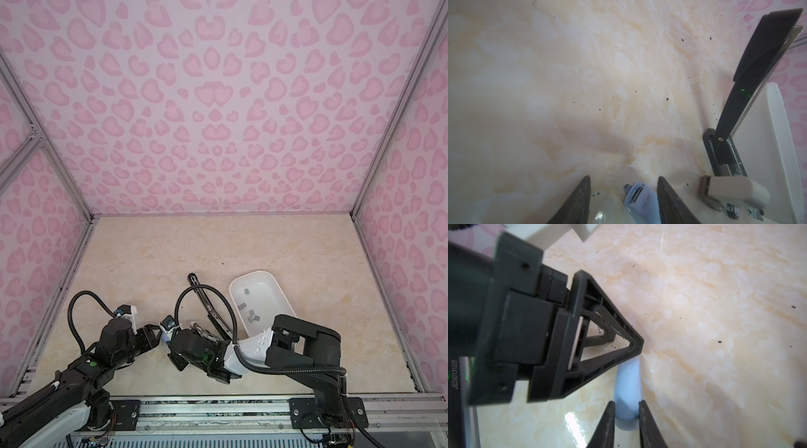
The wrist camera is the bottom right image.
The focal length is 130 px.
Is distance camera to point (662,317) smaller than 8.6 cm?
no
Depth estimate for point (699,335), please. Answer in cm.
Its depth is about 15.9 cm.
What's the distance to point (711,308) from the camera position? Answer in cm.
Approximately 17.6 cm.
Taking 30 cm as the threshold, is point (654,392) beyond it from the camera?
no
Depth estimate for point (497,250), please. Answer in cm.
I'd say 4.4 cm.
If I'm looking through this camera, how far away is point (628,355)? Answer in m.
Close to 0.110 m.
